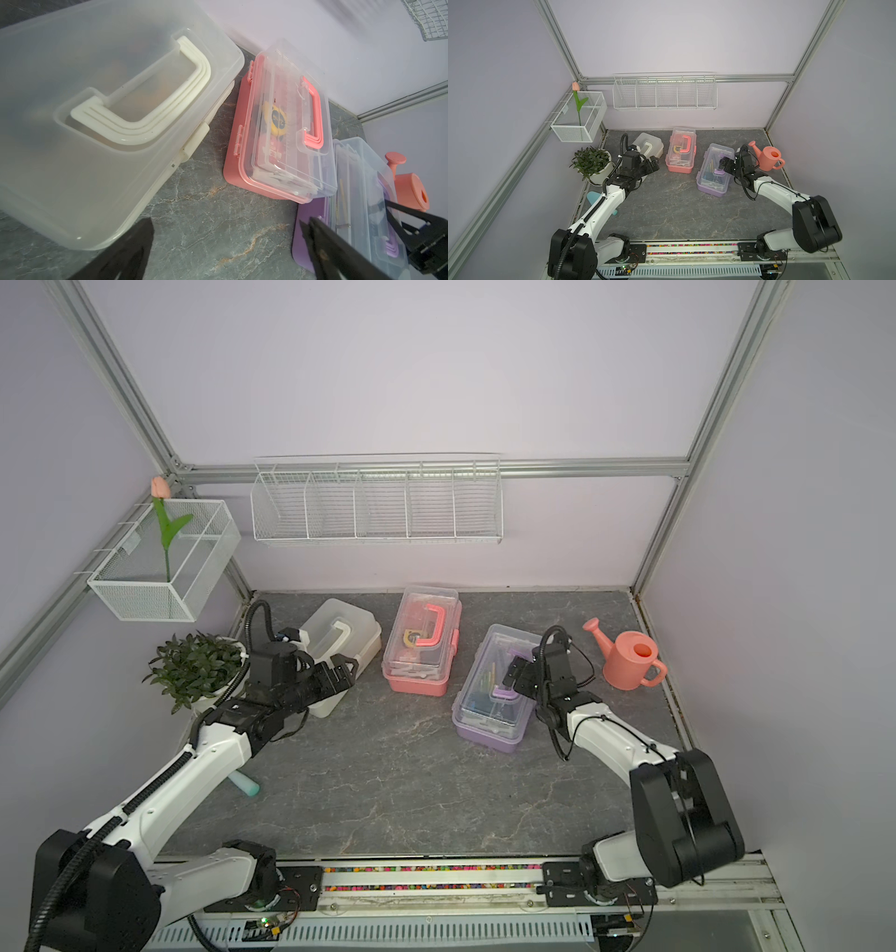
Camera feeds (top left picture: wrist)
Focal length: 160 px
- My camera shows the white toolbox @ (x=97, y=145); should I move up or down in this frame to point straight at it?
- Up.
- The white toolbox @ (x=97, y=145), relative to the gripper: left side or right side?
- Left.
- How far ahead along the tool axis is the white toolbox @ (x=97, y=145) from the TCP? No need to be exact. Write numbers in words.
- Four centimetres.
